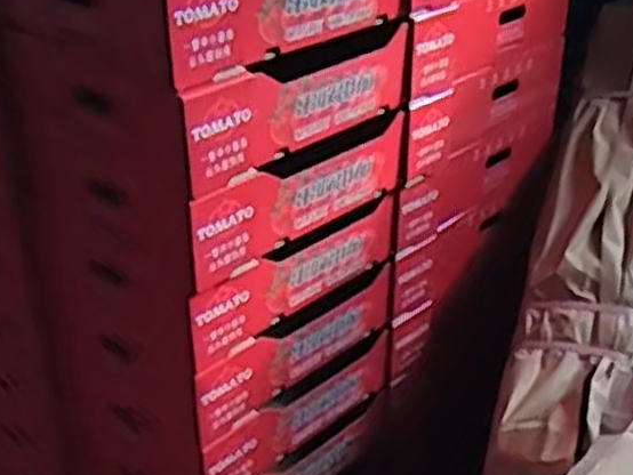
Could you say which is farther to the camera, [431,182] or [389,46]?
[431,182]

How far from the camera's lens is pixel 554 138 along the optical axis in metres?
1.305

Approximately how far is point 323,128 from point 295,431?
385 mm

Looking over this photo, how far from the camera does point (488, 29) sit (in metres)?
1.080

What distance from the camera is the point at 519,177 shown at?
128.0cm

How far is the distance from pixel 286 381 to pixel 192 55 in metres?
0.431

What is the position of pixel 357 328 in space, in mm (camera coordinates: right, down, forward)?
(50, 110, 1100)

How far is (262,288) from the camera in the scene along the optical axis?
3.087 feet

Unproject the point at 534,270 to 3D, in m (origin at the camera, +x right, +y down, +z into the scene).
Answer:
(0.286, 0.043, 1.179)

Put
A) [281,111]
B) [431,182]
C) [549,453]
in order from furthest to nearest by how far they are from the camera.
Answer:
[431,182] > [549,453] > [281,111]

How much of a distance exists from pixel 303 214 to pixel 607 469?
394 millimetres

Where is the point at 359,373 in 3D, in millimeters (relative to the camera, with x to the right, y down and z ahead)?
(54, 173, 1146)

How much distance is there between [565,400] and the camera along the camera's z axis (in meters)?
1.044

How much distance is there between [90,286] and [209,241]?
0.876 ft

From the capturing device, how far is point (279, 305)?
0.977m

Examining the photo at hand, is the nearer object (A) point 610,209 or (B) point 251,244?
(B) point 251,244

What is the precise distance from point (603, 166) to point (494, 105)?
180 millimetres

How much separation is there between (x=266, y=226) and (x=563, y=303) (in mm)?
439

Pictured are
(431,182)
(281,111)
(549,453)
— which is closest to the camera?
(281,111)

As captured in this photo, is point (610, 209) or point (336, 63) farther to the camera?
point (610, 209)

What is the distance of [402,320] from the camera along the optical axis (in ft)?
3.826

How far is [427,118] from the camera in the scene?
1021 millimetres

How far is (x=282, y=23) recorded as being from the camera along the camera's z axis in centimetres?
83.2
